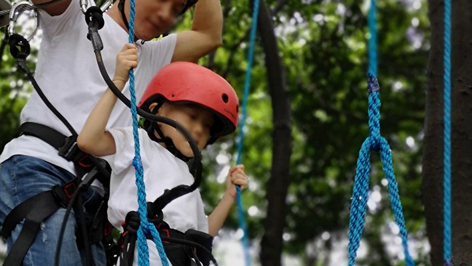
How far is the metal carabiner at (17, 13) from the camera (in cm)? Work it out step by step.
Edges: (27, 0), (28, 41)
Physical size ≈ 14.2 cm
Size in the image = √((28 - 27)² + (41 - 0)²) = 41 px
Focal length ≈ 790 px
Distance = focal length × physical size / size in the image = 790 × 14.2 / 41 = 273.6 cm
